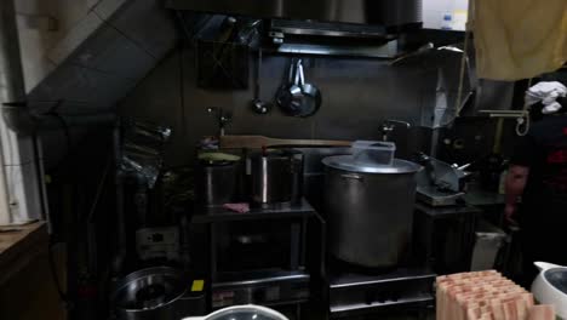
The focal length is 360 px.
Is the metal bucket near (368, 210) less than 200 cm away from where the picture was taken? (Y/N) Y
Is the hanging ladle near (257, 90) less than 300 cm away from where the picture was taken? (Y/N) Y
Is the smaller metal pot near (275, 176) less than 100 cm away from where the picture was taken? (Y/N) N
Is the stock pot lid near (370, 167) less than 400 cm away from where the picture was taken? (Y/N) Y
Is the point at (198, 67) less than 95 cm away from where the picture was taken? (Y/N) N
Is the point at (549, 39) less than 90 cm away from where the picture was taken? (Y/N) N
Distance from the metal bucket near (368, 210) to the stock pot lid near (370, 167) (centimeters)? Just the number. 20
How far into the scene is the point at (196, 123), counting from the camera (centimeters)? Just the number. 220
